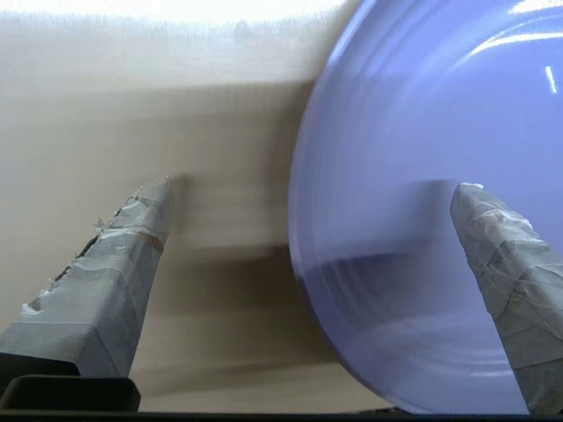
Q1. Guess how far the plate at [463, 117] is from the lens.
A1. 5.5 in

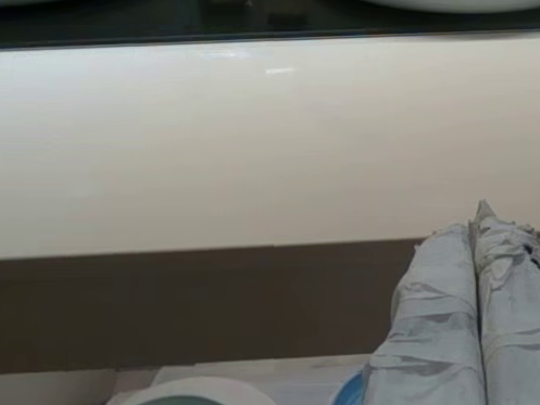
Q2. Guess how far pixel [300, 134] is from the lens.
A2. 18.3 in

